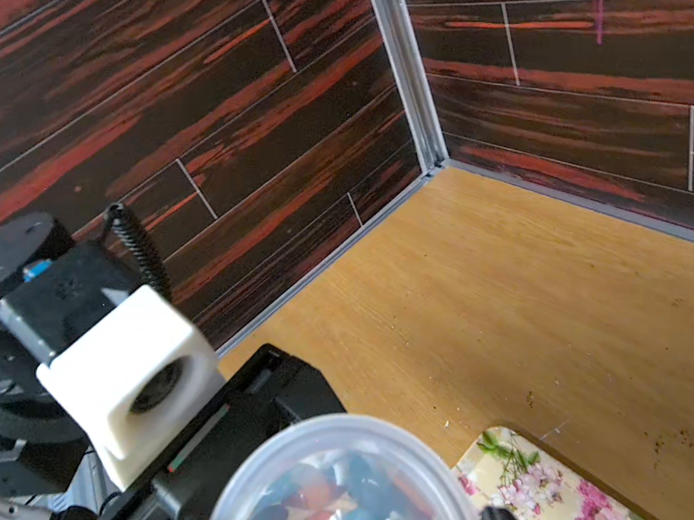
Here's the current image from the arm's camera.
1. closer one? point (x=508, y=235) / point (x=617, y=305)
point (x=617, y=305)
2. Estimate how far from the lens point (x=430, y=493) is. Use centimeters. Just the number.
8.8
3. distance from camera to point (x=401, y=510) (centimeters)? Just the number.
8.7
4. Depth reading at point (x=575, y=349) (centimeters)? Just the number.
52.7
5. Please estimate how far point (x=430, y=493) lies from point (x=401, y=510). Use centimeters. Just the number.
0.6
